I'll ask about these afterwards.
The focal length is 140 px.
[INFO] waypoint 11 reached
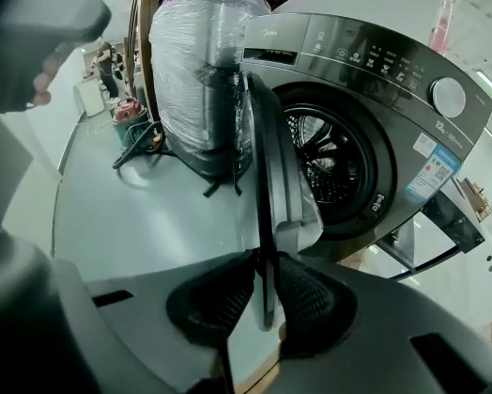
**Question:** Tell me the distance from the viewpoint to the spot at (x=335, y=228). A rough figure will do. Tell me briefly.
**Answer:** The spot at (x=335, y=228) is at a depth of 40 cm.

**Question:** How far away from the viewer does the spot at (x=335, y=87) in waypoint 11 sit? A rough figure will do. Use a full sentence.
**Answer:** The distance from the camera to the spot at (x=335, y=87) in waypoint 11 is 19 cm.

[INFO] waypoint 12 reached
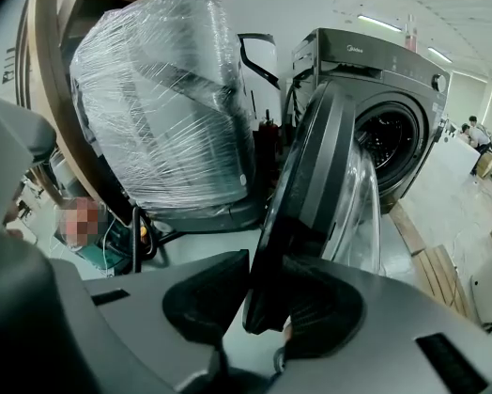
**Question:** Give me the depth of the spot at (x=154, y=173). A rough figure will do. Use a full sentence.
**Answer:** From the lens, the spot at (x=154, y=173) is about 52 cm away.

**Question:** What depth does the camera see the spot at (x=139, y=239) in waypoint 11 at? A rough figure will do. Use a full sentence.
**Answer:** Looking through the camera, the spot at (x=139, y=239) in waypoint 11 is about 71 cm away.

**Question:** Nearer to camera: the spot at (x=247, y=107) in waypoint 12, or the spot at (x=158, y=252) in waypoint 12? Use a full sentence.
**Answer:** In the depth comparison of the spot at (x=247, y=107) in waypoint 12 and the spot at (x=158, y=252) in waypoint 12, the closer one is the spot at (x=247, y=107) in waypoint 12.

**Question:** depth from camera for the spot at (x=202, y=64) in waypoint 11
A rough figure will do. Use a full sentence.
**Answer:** The spot at (x=202, y=64) in waypoint 11 sits 48 cm from the camera.

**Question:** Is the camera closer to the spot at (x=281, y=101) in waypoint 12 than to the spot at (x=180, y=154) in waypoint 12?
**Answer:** No.

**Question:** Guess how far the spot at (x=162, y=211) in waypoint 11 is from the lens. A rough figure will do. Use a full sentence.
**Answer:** From the look of it, the spot at (x=162, y=211) in waypoint 11 is 82 cm from the camera.

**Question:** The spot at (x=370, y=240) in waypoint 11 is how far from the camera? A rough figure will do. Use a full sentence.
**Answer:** The spot at (x=370, y=240) in waypoint 11 is at a depth of 32 cm.

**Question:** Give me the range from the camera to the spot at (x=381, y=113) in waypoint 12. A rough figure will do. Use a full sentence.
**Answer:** Relative to the camera, the spot at (x=381, y=113) in waypoint 12 sits at a depth of 29 cm.

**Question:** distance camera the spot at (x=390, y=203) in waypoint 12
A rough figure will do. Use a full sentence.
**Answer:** The z-distance from the camera to the spot at (x=390, y=203) in waypoint 12 is 57 cm.

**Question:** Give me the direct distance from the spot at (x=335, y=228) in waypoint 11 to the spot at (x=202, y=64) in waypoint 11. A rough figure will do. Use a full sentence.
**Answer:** Measured in 3D, the distance from the spot at (x=335, y=228) in waypoint 11 to the spot at (x=202, y=64) in waypoint 11 is 86 cm.

